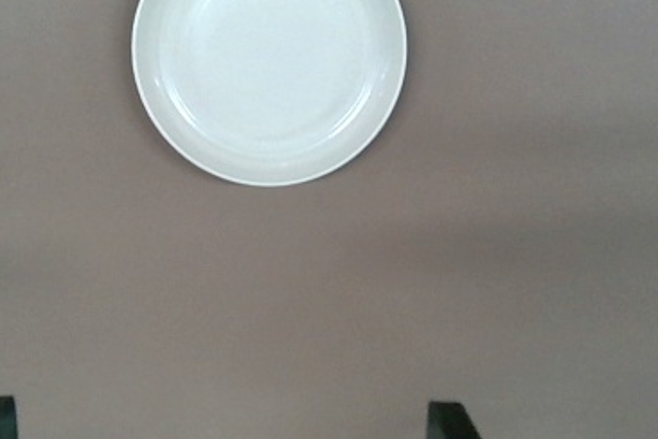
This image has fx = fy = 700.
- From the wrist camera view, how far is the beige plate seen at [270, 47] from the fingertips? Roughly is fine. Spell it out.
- fifteen inches
